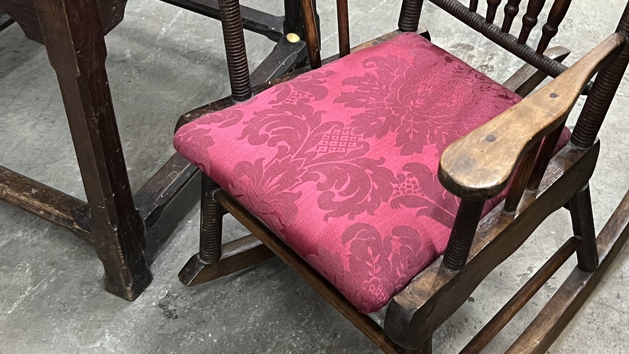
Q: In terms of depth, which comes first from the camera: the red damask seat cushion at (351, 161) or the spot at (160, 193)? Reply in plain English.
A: the red damask seat cushion at (351, 161)
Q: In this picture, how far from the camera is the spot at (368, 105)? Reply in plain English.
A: Estimated at 1.64m.
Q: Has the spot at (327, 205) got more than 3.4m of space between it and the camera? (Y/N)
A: N.
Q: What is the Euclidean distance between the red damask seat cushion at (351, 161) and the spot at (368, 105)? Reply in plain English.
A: My estimate is 0.10m.
